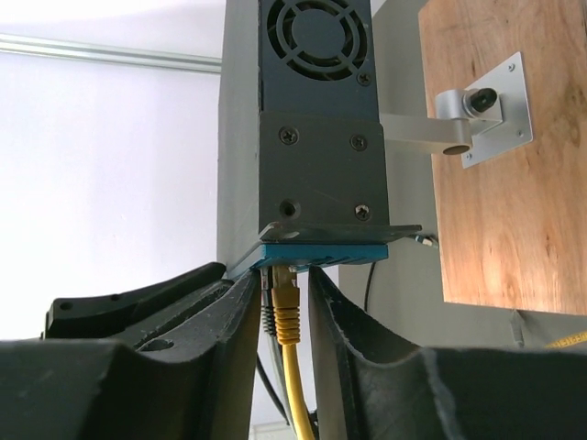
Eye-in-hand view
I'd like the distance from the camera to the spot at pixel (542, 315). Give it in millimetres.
That's 363 millimetres.
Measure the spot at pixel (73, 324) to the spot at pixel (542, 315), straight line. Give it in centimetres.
I get 42.5 centimetres.
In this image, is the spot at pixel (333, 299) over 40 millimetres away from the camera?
yes
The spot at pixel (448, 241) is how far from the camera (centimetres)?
About 48.7 centimetres.
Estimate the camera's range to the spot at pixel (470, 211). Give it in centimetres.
The depth is 44.8 centimetres.
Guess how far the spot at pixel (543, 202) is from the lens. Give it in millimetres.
The depth is 354 millimetres.
